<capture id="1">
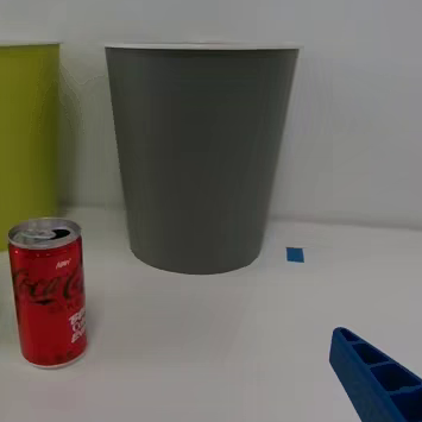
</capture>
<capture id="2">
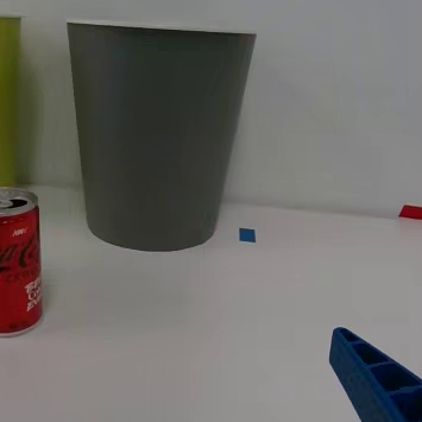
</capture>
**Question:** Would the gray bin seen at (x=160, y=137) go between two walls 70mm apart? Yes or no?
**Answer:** No

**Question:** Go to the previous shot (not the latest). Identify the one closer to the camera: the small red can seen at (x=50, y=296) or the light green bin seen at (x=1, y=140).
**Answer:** That's the small red can.

